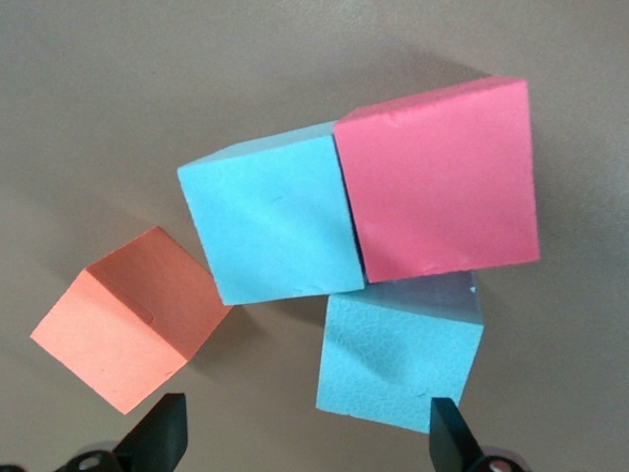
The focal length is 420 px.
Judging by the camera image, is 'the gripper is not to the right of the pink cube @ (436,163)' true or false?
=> true
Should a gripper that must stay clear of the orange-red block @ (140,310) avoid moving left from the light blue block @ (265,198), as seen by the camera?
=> yes
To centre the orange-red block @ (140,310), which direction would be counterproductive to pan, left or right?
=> right
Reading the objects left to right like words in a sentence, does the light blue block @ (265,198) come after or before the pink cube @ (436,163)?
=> before
